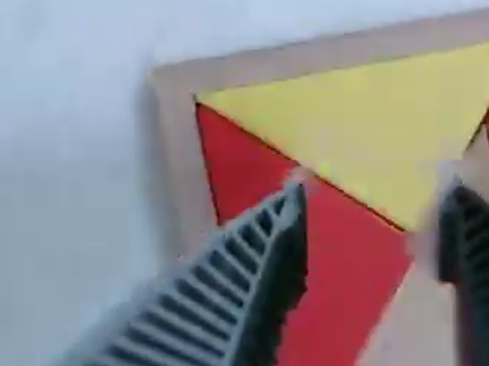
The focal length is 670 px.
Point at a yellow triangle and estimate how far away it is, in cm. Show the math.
Pixel: (374, 111)
Endpoints: (360, 64), (388, 217)
Span in the image = sqrt((388 - 360)^2 + (217 - 64)^2) = 156 px
Actual span: about 4.1 cm
Depth = focal length * actual span / span in the image = 670 * 4.1 / 156 = 17.6 cm
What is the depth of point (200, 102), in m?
0.17
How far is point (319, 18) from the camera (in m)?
0.19
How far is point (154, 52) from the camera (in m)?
0.18
